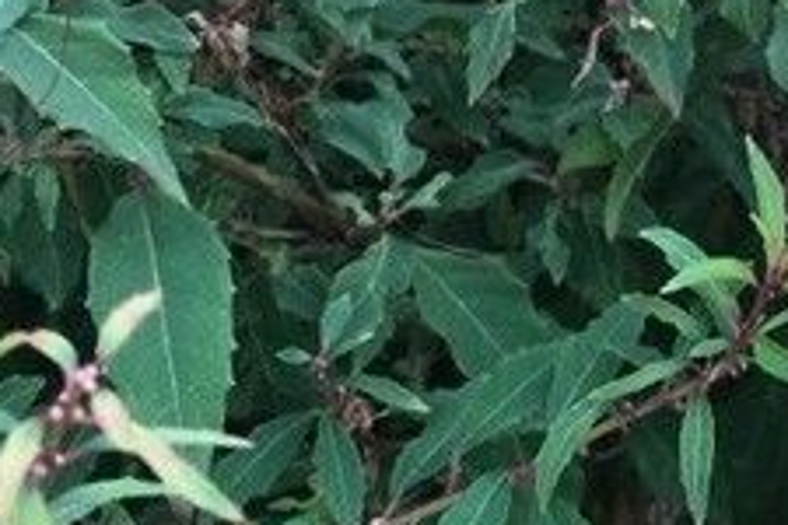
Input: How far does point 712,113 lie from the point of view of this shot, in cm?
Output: 51.2
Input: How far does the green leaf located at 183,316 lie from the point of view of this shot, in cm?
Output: 43.8
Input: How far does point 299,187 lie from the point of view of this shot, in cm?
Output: 49.4
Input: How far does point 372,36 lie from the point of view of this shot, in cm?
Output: 49.6
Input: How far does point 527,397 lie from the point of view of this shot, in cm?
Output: 47.8
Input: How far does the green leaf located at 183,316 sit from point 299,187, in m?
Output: 0.057
